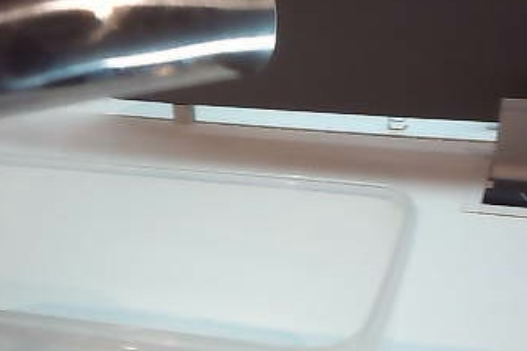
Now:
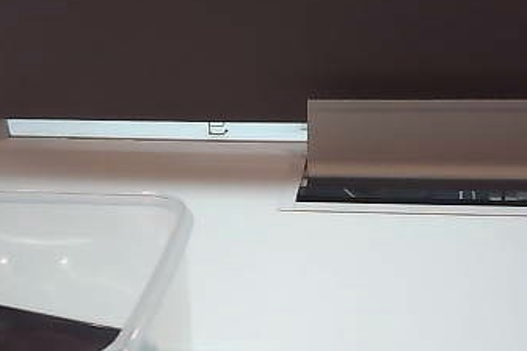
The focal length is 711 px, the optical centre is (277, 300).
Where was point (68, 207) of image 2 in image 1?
[288, 194]
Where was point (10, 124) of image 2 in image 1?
[197, 110]
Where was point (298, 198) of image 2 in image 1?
[485, 200]
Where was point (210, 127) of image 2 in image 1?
[390, 122]
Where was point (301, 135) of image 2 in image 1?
[486, 135]
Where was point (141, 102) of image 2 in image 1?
[327, 94]
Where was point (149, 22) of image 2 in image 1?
[346, 15]
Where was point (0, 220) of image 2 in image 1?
[222, 202]
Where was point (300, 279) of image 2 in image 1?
[489, 284]
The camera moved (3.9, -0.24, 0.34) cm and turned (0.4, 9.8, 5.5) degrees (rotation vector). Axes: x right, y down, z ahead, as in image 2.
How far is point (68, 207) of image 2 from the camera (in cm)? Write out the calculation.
In image 1: (288, 194)
Lens distortion: small
Without the rotation = (288, 194) rotated by (-0.4, -9.8, -5.5) degrees = (156, 203)
Shift in x = 156 − 68 = 88 px
Pixels from centre = 156 − 277 = -121 px
Depth = (focal length × move right − pixels from centre × move ahead) ÷ shift = (711 × 3.9 − (-121) × 0.34) ÷ 88 = (2772.9 − (-41.14)) ÷ 88 = 2814.04 ÷ 88 = 32.0 cm
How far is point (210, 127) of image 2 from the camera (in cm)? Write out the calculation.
In image 1: (390, 122)
Lens distortion: small
Without the rotation = (390, 122) rotated by (-0.4, -9.8, -5.5) degrees = (250, 125)
Shift in x = 250 − 210 = 40 px
Pixels from centre = 250 − 277 = -27 px
Depth = (focal length × move right − pixels from centre × move ahead) ÷ shift = (711 × 3.9 − (-27) × 0.34) ÷ 40 = (2772.9 − (-9.18)) ÷ 40 = 2782.08 ÷ 40 = 69.6 cm
